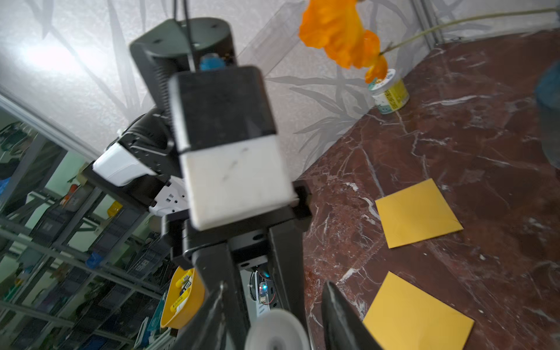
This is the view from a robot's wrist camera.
- Estimate the distance between the camera and pixel <394, 154>. Tell me briefly.
- The camera sees pixel <394, 154> at a depth of 0.483 metres.
- Which of pixel <142, 59> or pixel <454, 31> is the shorter distance from the camera? Answer in a sentence.
- For pixel <142, 59> versus pixel <454, 31>, closer to the camera is pixel <142, 59>.
- At what distance from the camera does pixel <63, 210> appear? Answer in a sentence.
- From where the picture was taken, pixel <63, 210> is about 1.924 metres away.
